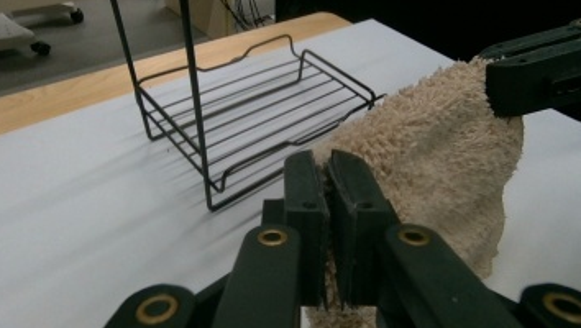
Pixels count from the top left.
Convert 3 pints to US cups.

6 cups

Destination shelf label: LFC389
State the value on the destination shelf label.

LFC389

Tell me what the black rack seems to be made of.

metal wire

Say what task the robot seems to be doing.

handling a towel

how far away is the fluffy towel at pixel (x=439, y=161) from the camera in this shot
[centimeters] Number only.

15.2

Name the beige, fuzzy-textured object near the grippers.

a towel

